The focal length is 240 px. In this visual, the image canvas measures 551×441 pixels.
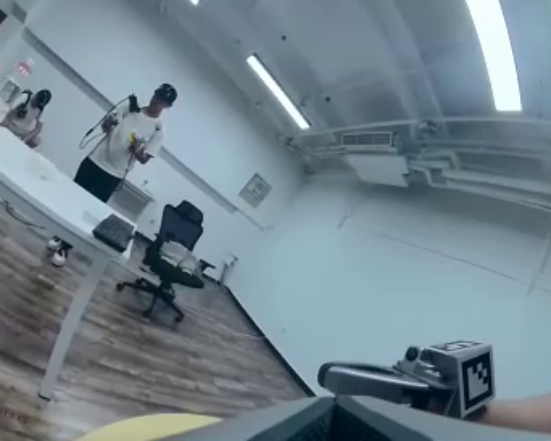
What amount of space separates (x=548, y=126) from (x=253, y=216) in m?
5.269

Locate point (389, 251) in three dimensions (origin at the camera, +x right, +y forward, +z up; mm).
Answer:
(1525, 3022, -395)

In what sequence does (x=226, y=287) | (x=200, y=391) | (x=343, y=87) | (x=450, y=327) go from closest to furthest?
1. (x=200, y=391)
2. (x=450, y=327)
3. (x=343, y=87)
4. (x=226, y=287)

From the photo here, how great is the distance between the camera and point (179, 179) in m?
4.826

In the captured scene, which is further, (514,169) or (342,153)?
(342,153)

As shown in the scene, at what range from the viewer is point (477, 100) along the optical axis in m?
2.147

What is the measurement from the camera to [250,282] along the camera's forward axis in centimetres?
490.9

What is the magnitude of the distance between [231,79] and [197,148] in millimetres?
1541

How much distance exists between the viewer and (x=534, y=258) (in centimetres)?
160.9

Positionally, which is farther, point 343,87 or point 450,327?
point 343,87

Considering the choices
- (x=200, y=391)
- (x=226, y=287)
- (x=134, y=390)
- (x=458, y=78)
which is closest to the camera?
(x=134, y=390)

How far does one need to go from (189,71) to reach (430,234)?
5.047m

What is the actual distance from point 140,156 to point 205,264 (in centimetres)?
132.1

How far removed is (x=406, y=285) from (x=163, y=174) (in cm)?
456.7

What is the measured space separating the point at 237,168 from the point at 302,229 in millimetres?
1875

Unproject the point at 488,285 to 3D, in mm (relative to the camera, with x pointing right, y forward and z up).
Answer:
(2192, 1831, -606)

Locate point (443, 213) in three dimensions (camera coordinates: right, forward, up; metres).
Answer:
(2.208, 2.760, 0.179)

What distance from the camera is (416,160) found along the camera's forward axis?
2.838 m

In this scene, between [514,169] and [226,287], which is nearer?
[514,169]

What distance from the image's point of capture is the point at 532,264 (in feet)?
5.216

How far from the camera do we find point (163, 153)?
4.625 metres

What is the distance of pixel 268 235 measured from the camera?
5490 mm

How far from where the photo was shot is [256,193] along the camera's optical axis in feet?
18.098
